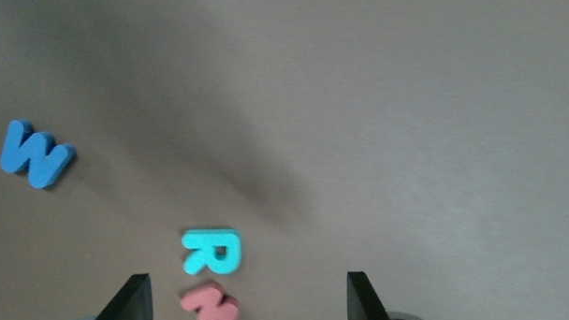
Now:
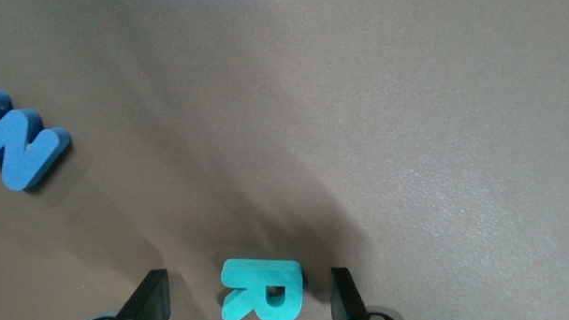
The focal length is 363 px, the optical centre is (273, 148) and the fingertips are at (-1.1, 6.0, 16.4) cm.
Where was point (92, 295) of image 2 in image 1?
[92, 261]
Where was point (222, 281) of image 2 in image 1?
[183, 244]
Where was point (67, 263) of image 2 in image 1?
[74, 239]
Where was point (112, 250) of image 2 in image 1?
[106, 229]
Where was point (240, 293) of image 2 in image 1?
[196, 252]
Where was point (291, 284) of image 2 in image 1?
[232, 244]
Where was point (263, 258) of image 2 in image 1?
[211, 228]
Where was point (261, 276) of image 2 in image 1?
[210, 240]
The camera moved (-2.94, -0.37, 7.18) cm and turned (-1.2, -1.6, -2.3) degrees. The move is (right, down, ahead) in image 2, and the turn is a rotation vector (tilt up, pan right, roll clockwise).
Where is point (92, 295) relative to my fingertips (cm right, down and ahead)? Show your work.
In image 1: (92, 261)
Lens distortion: small
Corrected for the turn = (92, 261) rotated by (1.2, 1.6, 2.3) degrees = (101, 244)
Shift in y = 244 - 295 = -51 px
Pixels from centre = 244 - 148 = 96 px
Depth = (focal length * move down - pixels from centre * move ahead) / shift = (363 * (-0.37) - 96 * 7.18) / (-51) = (-134.31 - 689.28) / (-51) = -823.59 / (-51) = 16.1 cm
Right of the camera = (x - centre x) * depth / focal length = (92 - 273) * 16.1 / 363 = -8.0 cm
Down from the camera = (y - centre y) * depth / focal length = (295 - 148) * 16.1 / 363 = 6.5 cm
From the fingertips = (right, down, depth) - fingertips = (-8.0, 6.5, 16.1) - (-1.1, 6.0, 16.4) = (-6.9, 0.5, -0.3) cm
Between the fingers? no
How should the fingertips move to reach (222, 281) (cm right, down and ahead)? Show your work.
In image 1: (183, 244)
Lens distortion: small
Corrected for the turn = (183, 244) rotated by (1.2, 1.6, 2.3) degrees = (191, 232)
Shift in y = 232 - 281 = -49 px
Pixels from centre = 232 - 148 = 84 px
Depth = (focal length * move down - pixels from centre * move ahead) / shift = (363 * (-0.37) - 84 * 7.18) / (-49) = (-134.31 - 603.12) / (-49) = -737.43 / (-49) = 15.0 cm
Right of the camera = (x - centre x) * depth / focal length = (222 - 273) * 15.0 / 363 = -2.1 cm
Down from the camera = (y - centre y) * depth / focal length = (281 - 148) * 15.0 / 363 = 5.5 cm
From the fingertips = (right, down, depth) - fingertips = (-2.1, 5.5, 15.0) - (-1.1, 6.0, 16.4) = (-1.0, -0.5, -1.4) cm
Between the fingers? yes
